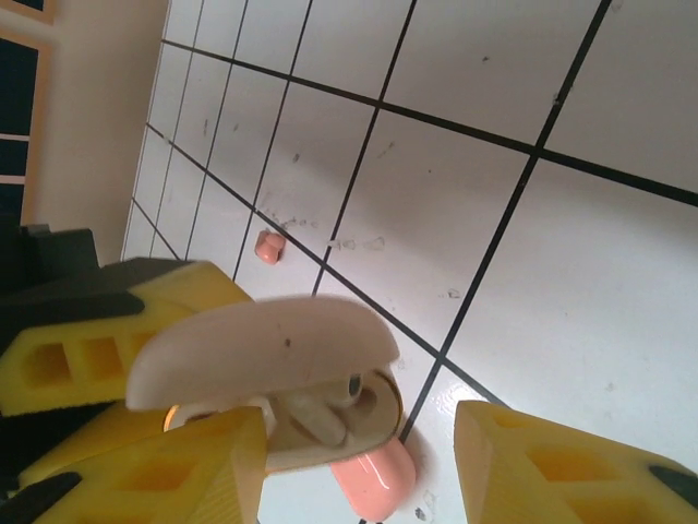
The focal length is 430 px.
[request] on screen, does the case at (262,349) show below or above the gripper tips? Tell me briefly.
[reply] The case at (262,349) appears above the gripper tips in the image.
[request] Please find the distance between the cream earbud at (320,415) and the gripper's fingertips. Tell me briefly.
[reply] The gap from the gripper tips to the cream earbud at (320,415) is around 9mm.
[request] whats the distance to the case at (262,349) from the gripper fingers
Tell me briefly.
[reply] Distance from the claw tips to the case at (262,349) is estimated at 32mm.
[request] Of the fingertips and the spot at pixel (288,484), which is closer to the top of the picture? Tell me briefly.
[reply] The fingertips are closer to the top edge than the spot at pixel (288,484).
